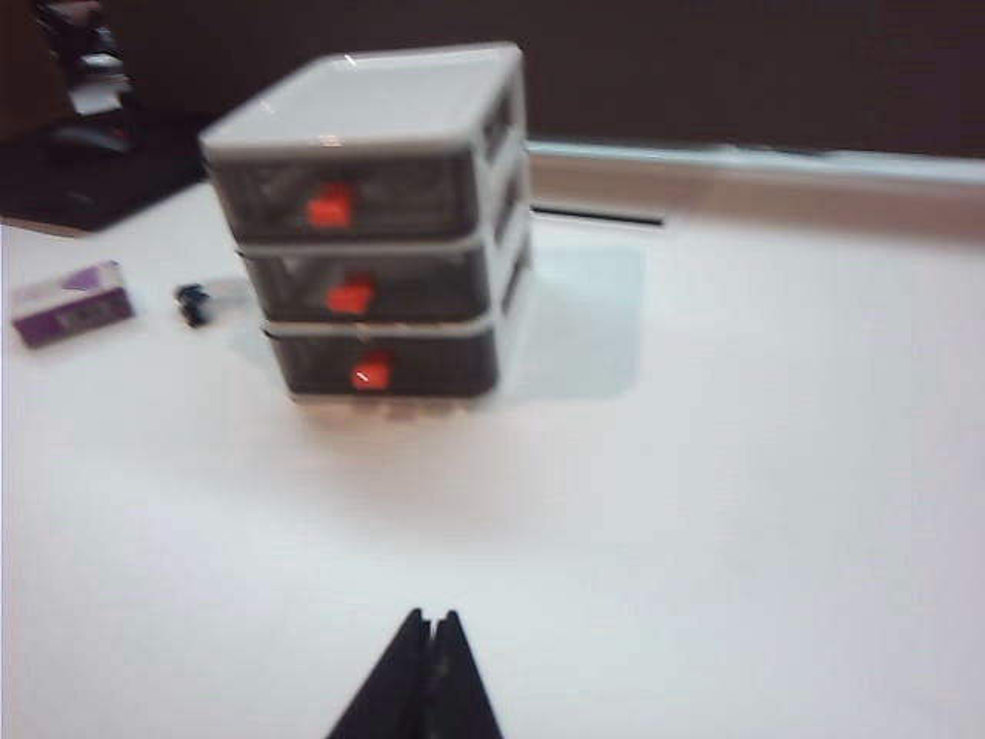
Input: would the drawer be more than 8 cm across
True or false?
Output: False
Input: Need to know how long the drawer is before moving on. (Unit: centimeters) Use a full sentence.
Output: A ruler laid along the drawer would read about 12.5 cm.
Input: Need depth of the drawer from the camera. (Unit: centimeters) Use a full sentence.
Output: The camera depth at the drawer is 33.8 cm.
